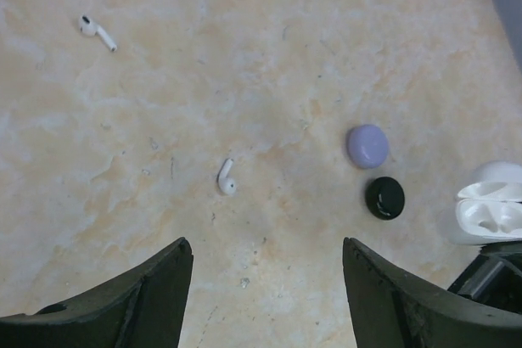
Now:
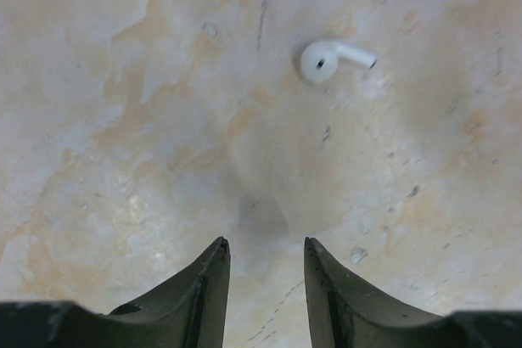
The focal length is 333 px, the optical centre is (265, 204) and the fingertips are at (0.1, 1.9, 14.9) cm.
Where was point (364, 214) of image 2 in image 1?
[242, 257]
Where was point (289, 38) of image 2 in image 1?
[187, 172]
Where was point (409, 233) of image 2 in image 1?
[268, 264]
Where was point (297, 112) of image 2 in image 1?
[196, 207]
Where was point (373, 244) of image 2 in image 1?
[251, 274]
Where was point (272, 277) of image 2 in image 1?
[197, 308]
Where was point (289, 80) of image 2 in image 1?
[190, 192]
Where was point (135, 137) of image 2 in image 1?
[104, 232]
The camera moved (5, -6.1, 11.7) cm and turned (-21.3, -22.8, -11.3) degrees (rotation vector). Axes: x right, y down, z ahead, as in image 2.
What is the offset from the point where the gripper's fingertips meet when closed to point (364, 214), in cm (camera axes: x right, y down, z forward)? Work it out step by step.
In image 1: (242, 257)
Lens distortion: small
Without the rotation = (242, 257) rotated by (21.3, 22.8, 11.3) degrees = (382, 138)
Disparity in y = 138 - 214 = -76 px
Pixels from centre = 138 - 204 = -66 px
Depth = (focal length · move down - pixels from centre · move ahead) / disparity = (333 · (-6.1) - (-66) · 11.7) / (-76) = (-2031.3 - (-772.2)) / (-76) = -1259.1 / (-76) = 16.6 cm
Right of the camera = (x - centre x) · depth / focal length = (364 - 265) · 16.6 / 333 = 4.9 cm
Down from the camera = (y - centre y) · depth / focal length = (214 - 204) · 16.6 / 333 = 0.5 cm
Offset = (right, down, depth) - fingertips = (4.9, 0.5, 16.6) - (0.1, 1.9, 14.9) = (4.8, -1.4, 1.7) cm
Between the fingers? no
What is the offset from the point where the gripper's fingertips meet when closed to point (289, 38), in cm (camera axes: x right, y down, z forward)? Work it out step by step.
In image 1: (187, 172)
Lens distortion: small
Without the rotation = (187, 172) rotated by (21.3, 22.8, 11.3) degrees = (343, 33)
Disparity in x = 343 - 289 = 54 px
Pixels from centre = 343 - 265 = 78 px
Depth = (focal length · move right - pixels from centre · move ahead) / disparity = (333 · 5 - 78 · 11.7) / 54 = (1665 - 912.6) / 54 = 752.4 / 54 = 13.9 cm
Right of the camera = (x - centre x) · depth / focal length = (289 - 265) · 13.9 / 333 = 1.0 cm
Down from the camera = (y - centre y) · depth / focal length = (38 - 204) · 13.9 / 333 = -6.9 cm
Offset = (right, down, depth) - fingertips = (1.0, -6.9, 13.9) - (0.1, 1.9, 14.9) = (0.9, -8.8, -1.0) cm
Between the fingers? no
